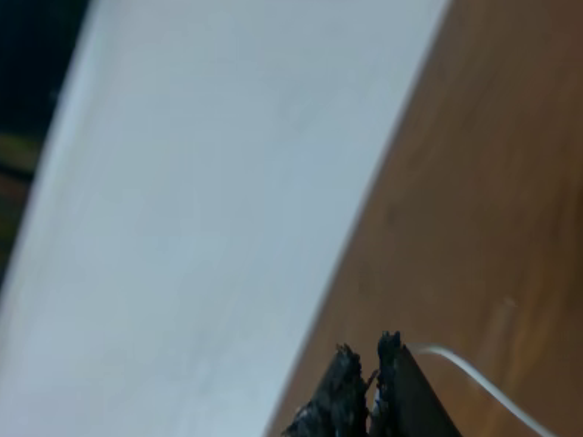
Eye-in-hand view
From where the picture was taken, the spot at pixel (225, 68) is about 56.1 cm away.
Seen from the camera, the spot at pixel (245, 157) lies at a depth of 59.7 cm.
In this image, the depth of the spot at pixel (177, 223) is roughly 60.3 cm.
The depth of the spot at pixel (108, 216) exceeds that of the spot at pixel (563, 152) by 21.7 cm.
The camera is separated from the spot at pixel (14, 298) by 58.9 cm.
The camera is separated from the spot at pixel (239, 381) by 69.1 cm.
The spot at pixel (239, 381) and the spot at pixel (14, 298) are 29.7 cm apart.
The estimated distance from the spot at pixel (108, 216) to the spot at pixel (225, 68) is 21.6 cm.
